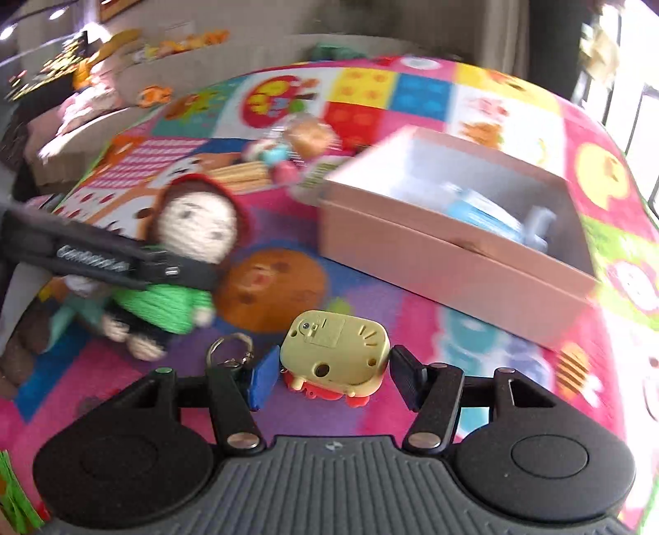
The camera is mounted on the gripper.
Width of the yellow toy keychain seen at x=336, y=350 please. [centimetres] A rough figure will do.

Looks like 5 cm.

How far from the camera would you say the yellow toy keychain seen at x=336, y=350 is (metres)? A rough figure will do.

That's 0.13 m.

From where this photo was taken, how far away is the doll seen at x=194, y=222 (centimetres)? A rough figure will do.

17 cm from the camera.

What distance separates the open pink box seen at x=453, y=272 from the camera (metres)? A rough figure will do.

Roughly 0.19 m from the viewpoint.

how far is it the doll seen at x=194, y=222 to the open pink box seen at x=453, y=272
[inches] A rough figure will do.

approx 7 in

